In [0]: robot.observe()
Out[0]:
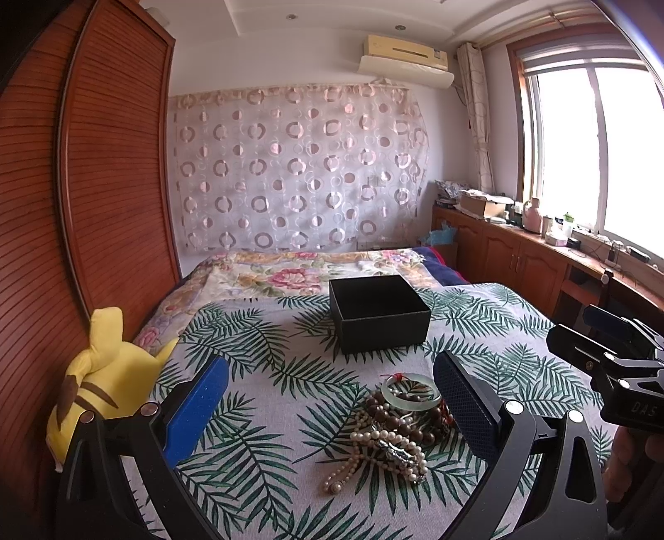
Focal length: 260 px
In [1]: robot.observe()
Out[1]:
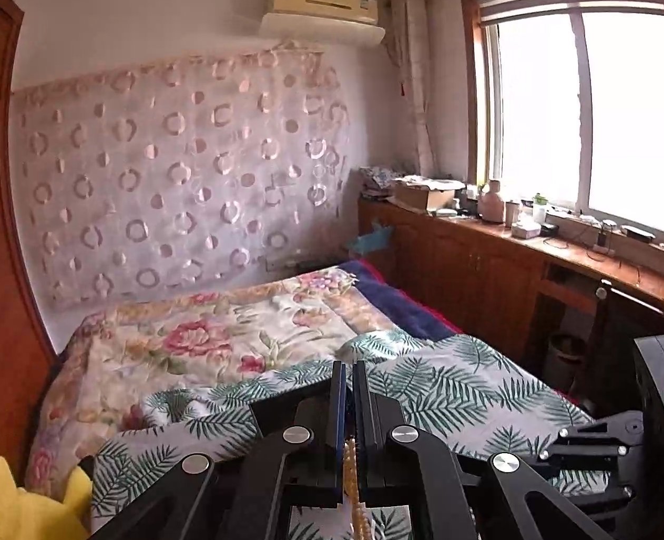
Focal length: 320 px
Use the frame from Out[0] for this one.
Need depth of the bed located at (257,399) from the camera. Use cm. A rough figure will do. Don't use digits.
twenty-seven centimetres
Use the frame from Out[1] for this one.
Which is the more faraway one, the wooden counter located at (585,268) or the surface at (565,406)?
the wooden counter located at (585,268)
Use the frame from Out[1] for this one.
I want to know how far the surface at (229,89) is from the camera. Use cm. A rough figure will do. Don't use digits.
one hundred seventy-five centimetres
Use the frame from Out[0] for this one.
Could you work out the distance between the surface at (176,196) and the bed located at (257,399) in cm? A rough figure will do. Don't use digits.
two hundred twenty-two centimetres
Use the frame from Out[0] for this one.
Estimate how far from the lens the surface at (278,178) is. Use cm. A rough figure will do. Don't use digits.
one hundred ninety-seven centimetres
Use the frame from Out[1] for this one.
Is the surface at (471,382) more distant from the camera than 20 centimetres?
yes
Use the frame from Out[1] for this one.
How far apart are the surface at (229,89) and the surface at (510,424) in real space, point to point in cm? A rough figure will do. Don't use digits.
two hundred fourteen centimetres
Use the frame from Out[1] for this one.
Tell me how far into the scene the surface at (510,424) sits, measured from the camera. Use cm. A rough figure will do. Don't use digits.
thirty-six centimetres
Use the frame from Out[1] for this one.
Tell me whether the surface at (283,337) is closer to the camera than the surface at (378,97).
yes
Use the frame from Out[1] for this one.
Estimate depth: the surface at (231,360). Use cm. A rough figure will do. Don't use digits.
ninety-eight centimetres
